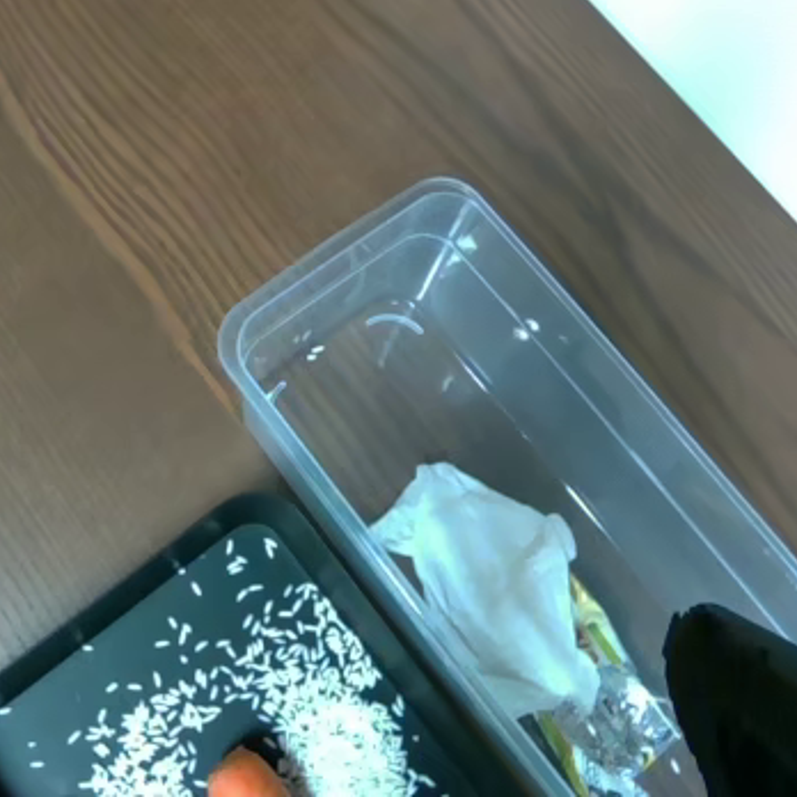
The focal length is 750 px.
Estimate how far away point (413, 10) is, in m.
0.474
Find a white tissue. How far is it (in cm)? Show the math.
Location: (488, 548)
Endpoints: (426, 465), (590, 711)
Span in the image = sqrt((590 - 426)^2 + (711 - 465)^2) = 296 px
True span ≈ 13.3 cm
Depth = focal length * true span / span in the image = 750 * 13.3 / 296 = 33.7 cm
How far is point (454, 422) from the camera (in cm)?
39.5
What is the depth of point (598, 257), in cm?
44.0
